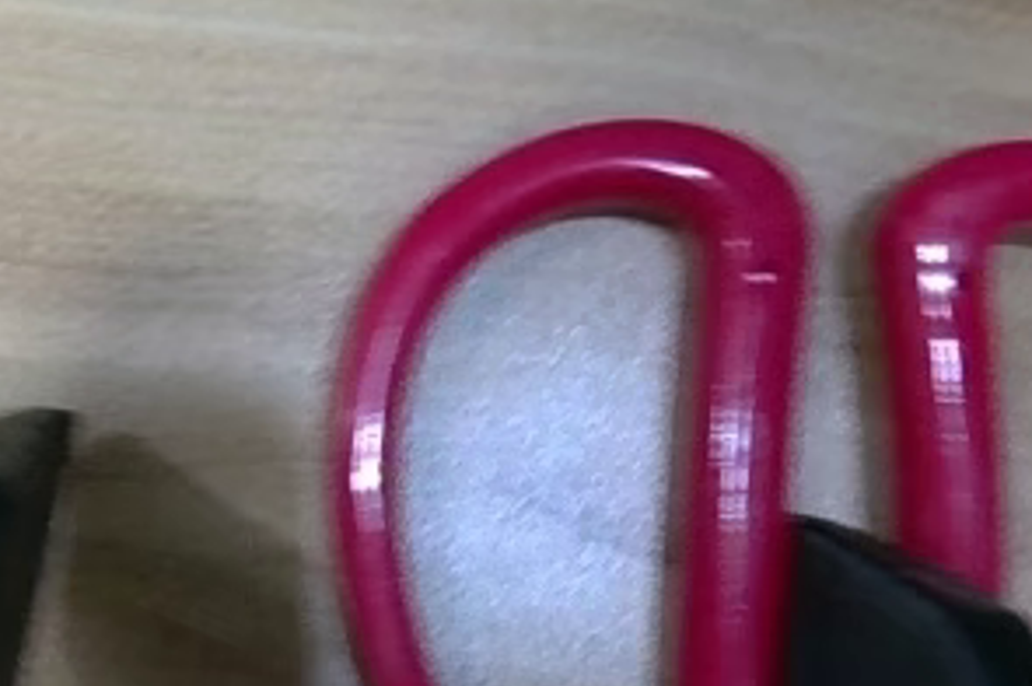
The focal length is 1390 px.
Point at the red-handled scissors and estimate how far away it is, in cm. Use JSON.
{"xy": [701, 183], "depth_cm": 11.7}
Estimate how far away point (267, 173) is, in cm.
12.0
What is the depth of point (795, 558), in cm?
11.8
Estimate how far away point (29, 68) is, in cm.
12.1
